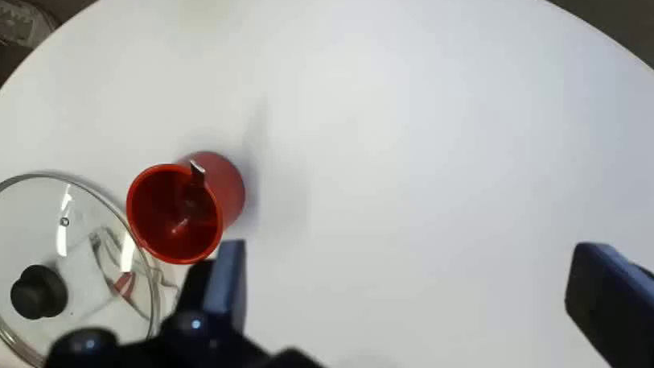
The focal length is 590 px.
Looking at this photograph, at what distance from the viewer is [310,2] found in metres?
0.504

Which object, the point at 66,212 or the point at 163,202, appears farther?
the point at 66,212

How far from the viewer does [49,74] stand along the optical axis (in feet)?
1.914

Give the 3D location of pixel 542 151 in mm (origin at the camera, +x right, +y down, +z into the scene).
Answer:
(177, -26, 499)

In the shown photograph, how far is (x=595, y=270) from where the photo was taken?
5.96 inches

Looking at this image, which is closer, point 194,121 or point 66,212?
point 194,121

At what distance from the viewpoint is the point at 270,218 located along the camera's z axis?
0.574 meters

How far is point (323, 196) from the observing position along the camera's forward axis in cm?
55.4

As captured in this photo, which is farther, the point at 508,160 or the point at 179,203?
the point at 179,203

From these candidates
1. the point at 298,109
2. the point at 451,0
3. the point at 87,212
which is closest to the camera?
the point at 451,0

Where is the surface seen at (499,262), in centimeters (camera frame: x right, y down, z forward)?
(15.3, 7.1, 53.6)

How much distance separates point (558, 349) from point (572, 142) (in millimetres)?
193

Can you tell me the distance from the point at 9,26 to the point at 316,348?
106.7 centimetres

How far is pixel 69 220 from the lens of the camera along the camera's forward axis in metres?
0.630

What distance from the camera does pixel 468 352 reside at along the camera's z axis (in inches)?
22.47

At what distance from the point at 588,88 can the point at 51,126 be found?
50.6 cm

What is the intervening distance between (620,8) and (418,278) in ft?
2.690

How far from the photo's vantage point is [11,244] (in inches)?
25.99

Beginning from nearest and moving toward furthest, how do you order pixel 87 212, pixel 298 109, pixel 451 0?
pixel 451 0, pixel 298 109, pixel 87 212

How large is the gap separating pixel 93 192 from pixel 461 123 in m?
0.378

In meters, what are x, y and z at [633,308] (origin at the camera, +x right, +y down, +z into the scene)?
(0.068, 0.028, 0.135)

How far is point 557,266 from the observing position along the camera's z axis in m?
0.525

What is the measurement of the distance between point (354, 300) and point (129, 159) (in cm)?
26.7
